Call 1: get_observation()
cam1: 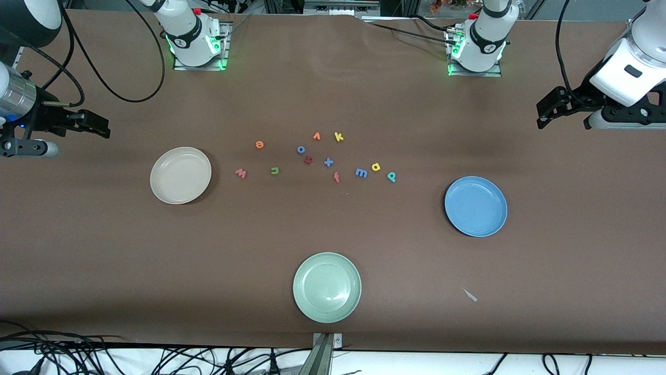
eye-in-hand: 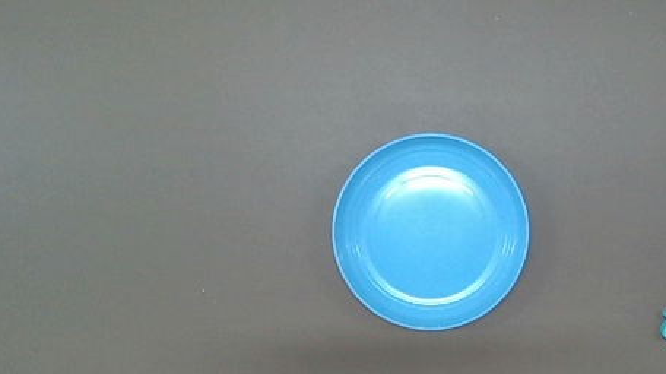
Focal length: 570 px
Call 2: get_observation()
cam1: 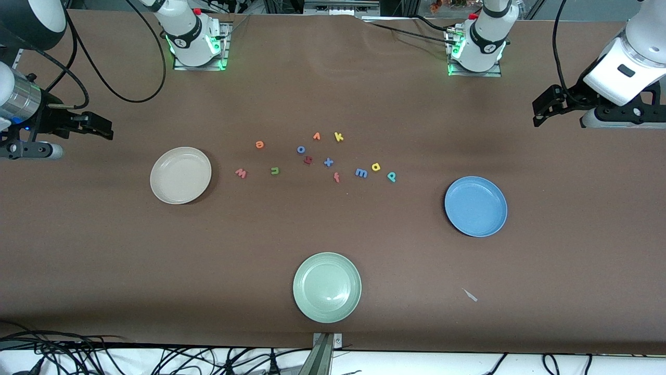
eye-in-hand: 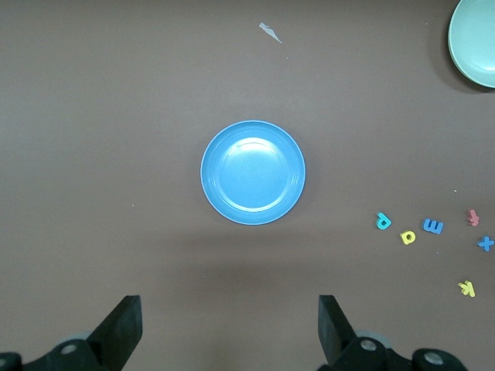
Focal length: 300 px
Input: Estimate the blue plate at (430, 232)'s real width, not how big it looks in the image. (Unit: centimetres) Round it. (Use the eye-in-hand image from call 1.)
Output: ~20 centimeters.
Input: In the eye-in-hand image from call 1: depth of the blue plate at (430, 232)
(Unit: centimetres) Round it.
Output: ~58 centimeters.
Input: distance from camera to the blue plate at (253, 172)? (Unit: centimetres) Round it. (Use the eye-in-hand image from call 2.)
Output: ~58 centimeters.
